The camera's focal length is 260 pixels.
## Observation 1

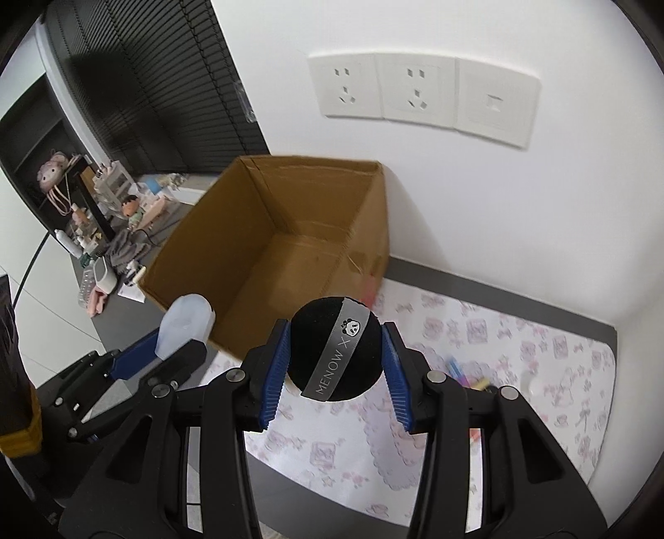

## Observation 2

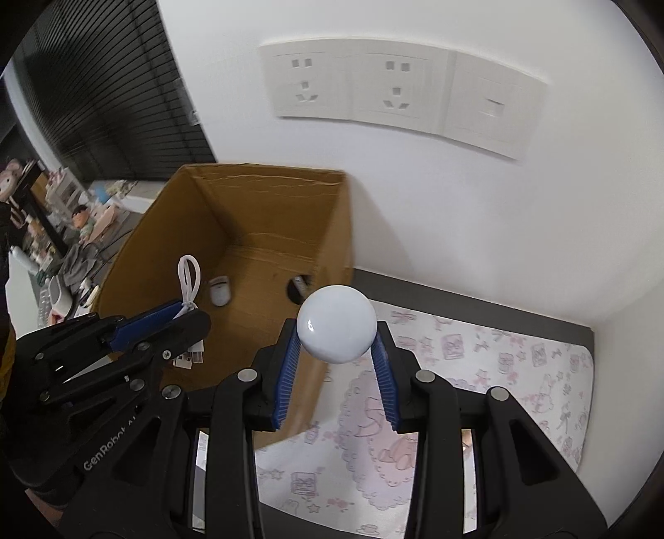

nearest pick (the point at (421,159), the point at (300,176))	the point at (421,159)
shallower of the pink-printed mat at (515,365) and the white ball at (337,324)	the white ball
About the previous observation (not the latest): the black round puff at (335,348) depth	105mm
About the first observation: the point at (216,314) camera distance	459mm
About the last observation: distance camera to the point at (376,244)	388mm
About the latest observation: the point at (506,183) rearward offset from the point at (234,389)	143mm
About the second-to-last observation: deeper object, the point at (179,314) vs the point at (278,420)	the point at (278,420)
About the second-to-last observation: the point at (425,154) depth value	286mm
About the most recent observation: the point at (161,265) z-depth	337mm
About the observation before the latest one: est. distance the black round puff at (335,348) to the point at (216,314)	427mm
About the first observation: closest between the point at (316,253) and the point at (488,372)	the point at (488,372)
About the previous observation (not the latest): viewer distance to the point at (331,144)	341mm
